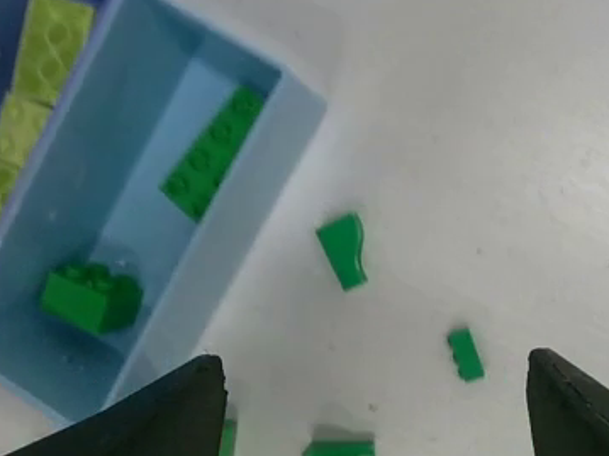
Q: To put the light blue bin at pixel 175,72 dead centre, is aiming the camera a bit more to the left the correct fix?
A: yes
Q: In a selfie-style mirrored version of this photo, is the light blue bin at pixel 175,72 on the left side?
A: no
